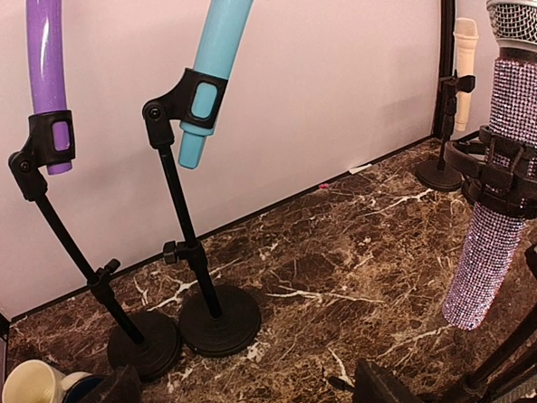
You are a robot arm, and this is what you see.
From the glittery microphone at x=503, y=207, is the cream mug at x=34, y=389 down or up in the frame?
down

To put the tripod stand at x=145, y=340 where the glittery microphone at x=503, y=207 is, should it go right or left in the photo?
right

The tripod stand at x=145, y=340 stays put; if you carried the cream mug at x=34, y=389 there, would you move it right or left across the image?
right

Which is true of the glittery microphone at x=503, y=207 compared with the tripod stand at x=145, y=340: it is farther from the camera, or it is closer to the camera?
closer

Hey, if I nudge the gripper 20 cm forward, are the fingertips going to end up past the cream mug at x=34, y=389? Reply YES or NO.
YES

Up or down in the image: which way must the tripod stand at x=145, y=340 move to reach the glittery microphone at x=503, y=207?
up

